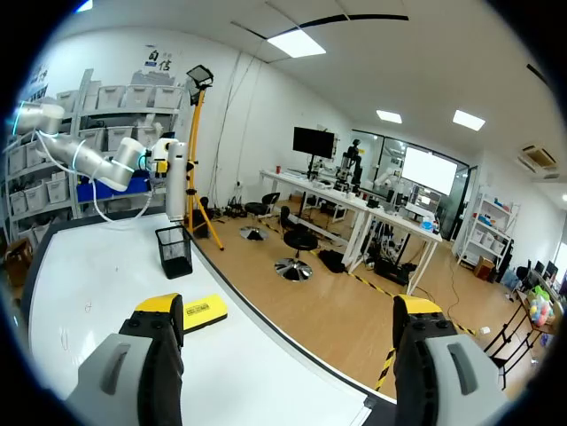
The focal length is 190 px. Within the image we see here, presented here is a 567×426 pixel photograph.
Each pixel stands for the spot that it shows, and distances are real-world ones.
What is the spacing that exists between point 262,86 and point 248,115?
612 millimetres

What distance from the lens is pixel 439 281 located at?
1.954 meters

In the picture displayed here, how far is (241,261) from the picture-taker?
1789mm

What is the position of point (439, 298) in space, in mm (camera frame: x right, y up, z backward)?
(1895, -1017, -1593)

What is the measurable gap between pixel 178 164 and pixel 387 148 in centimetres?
587.0

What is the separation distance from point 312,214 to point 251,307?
10.567 ft

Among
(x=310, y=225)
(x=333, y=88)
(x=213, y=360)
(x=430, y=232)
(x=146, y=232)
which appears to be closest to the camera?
(x=213, y=360)

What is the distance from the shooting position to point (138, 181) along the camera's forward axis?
53.32 inches

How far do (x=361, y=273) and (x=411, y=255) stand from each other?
1499 mm

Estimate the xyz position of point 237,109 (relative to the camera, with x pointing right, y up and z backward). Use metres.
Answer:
(-0.766, 1.626, -2.420)

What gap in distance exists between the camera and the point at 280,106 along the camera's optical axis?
300.2cm

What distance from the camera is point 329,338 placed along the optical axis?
1.091 meters

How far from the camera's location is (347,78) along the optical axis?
2.515m

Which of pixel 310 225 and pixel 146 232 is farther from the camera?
pixel 310 225

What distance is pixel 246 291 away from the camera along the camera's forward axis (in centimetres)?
141.6

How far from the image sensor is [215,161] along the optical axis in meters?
2.507

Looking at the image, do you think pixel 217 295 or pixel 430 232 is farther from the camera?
pixel 430 232

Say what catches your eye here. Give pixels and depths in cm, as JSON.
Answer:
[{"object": "eraser", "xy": [199, 312], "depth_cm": 27.8}]
